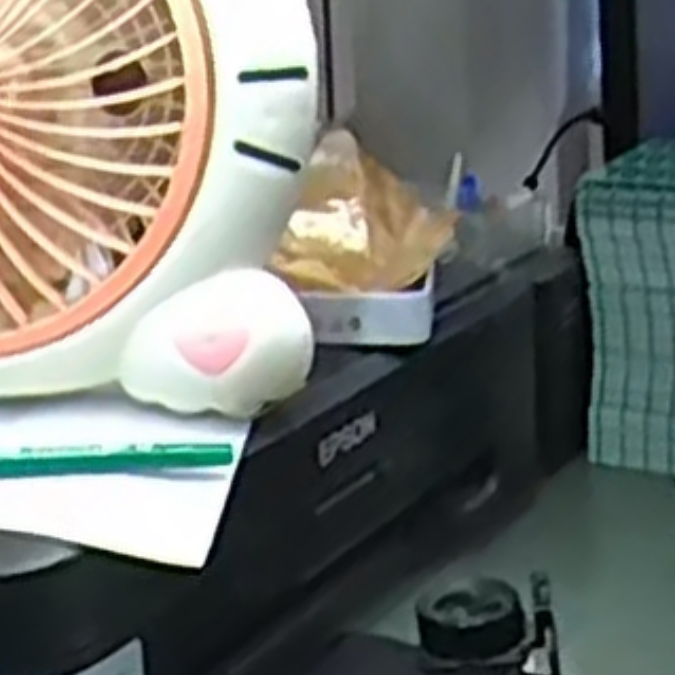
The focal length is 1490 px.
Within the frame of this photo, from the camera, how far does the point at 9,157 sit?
1.735 feet

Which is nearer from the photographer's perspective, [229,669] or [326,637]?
[229,669]

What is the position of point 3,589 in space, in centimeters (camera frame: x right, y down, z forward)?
(-10.6, 8.0, 47.1)

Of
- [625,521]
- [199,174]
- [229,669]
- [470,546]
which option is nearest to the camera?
[199,174]

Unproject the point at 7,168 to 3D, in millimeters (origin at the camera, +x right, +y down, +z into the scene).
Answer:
(-119, -61, 530)

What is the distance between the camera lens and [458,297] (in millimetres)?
733

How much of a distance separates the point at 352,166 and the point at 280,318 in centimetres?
16.5

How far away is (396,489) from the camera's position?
2.376ft

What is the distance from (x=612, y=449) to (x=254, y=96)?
0.372 metres

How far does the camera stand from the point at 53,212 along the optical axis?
53.4 centimetres

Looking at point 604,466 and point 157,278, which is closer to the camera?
point 157,278

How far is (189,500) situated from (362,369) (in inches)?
4.90

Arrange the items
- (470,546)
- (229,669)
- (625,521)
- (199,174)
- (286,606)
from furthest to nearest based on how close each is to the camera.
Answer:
(625,521) → (470,546) → (286,606) → (229,669) → (199,174)

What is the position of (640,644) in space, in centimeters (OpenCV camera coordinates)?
(15.3, 15.6, 78.6)

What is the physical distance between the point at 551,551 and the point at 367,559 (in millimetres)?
162

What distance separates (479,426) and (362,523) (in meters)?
0.074

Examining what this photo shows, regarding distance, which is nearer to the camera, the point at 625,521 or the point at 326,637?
the point at 326,637

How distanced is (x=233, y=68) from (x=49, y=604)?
19.5 centimetres

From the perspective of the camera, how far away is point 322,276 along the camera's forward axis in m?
0.660

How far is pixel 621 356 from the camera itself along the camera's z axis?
81.1 cm

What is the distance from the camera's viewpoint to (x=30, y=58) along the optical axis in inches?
22.50

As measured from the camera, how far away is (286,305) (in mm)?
550

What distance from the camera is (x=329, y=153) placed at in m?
0.699
